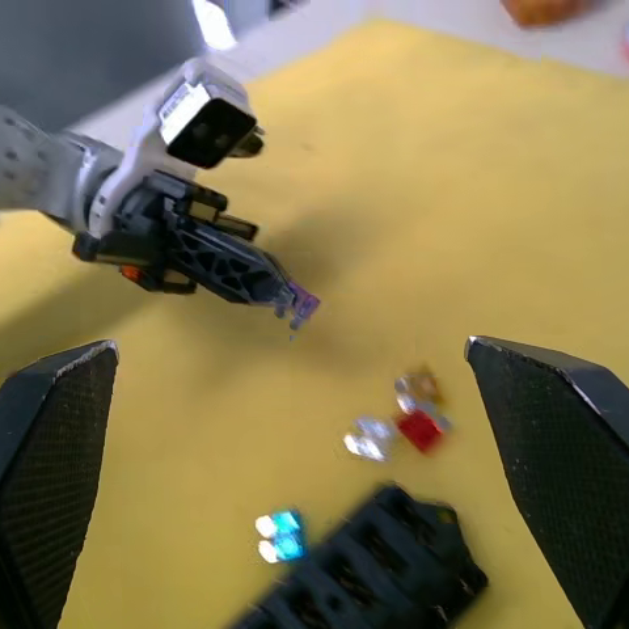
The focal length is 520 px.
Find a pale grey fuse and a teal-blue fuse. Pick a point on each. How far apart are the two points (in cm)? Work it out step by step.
Pale grey fuse: pixel (368, 439), depth ≈ 24.1 cm
Teal-blue fuse: pixel (277, 531), depth ≈ 22.5 cm
Gap in the image plane ≈ 5.7 cm
Depth gap = 24.1 − 22.5 = 1.6 cm
Total distance = √(gap in the image plane² + depth gap²) = √(5.7² + 1.6²) = 5.9 cm
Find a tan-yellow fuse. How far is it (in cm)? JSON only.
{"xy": [421, 387], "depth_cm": 24.8}
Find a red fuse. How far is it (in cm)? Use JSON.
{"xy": [418, 429], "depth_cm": 23.5}
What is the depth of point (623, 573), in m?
0.063
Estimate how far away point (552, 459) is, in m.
0.076
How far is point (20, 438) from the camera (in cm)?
6.3
